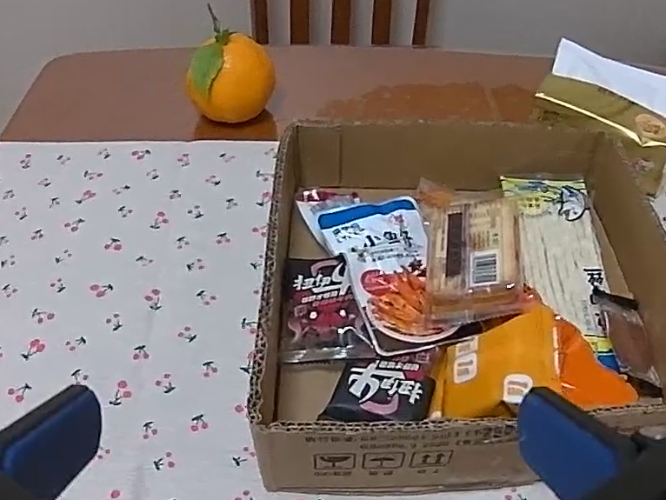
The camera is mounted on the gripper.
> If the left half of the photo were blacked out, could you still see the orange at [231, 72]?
no
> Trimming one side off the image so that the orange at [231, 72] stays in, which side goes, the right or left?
right
